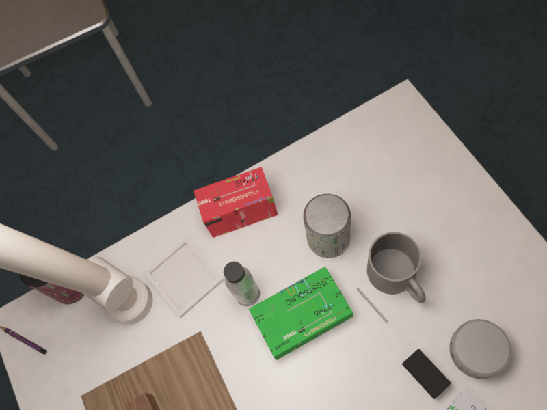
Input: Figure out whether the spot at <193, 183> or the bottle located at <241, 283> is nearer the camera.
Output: The bottle located at <241, 283>
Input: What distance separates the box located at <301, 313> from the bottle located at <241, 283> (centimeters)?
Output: 11.7 centimeters
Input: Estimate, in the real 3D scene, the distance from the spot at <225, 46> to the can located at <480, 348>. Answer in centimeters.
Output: 166.4 centimeters
